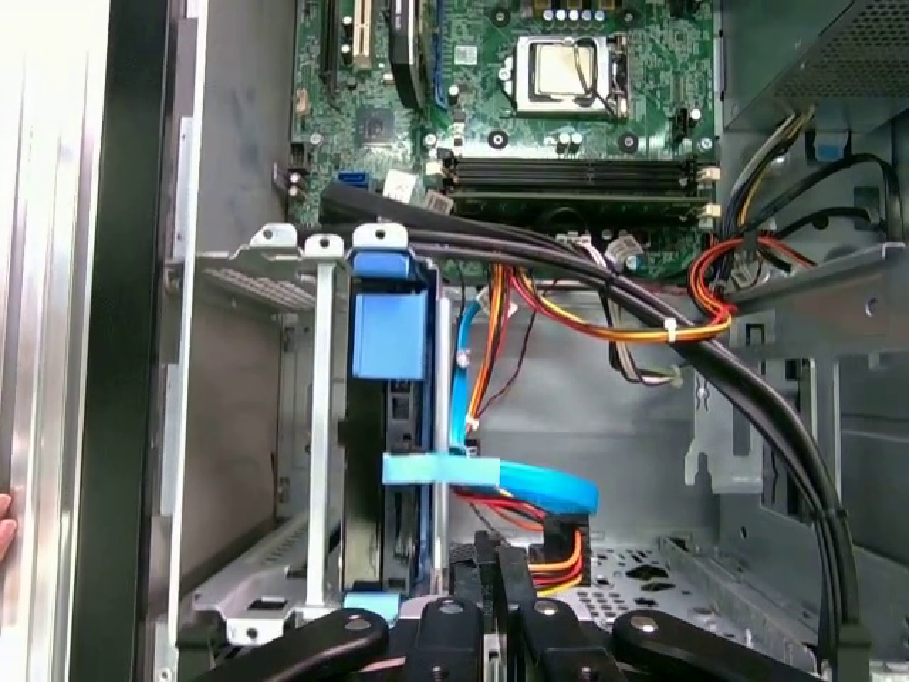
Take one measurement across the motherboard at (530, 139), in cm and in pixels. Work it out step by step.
True size ~ 24.3 cm
Edges: (291, 139), (713, 139)
Apparent size = 713 - 291 = 422 px
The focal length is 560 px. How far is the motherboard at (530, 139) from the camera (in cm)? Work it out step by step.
Depth = focal length * true size / apparent size = 560 * 24.3 / 422 = 32.2 cm
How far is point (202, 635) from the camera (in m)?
0.16
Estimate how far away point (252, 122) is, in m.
0.27
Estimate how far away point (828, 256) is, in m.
0.33
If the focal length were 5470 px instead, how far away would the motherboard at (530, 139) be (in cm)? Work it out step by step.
Depth = focal length * true size / apparent size = 5470 * 24.3 / 422 = 315.0 cm
